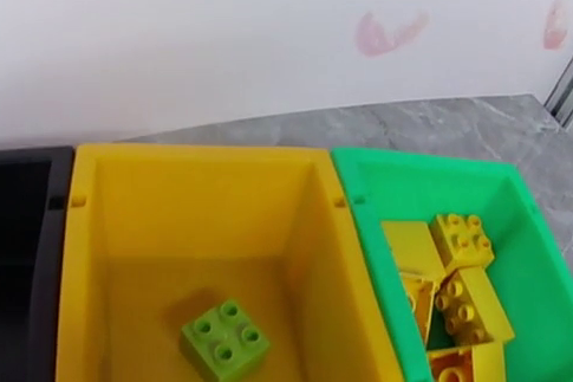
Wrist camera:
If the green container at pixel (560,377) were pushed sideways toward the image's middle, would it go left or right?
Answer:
left
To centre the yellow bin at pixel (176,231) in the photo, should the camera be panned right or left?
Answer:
left
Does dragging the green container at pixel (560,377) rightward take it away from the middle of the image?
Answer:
yes
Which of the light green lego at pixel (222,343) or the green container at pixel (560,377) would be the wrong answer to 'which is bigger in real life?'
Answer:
the light green lego
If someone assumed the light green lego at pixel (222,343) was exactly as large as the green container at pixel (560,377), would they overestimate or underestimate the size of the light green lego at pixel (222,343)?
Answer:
overestimate
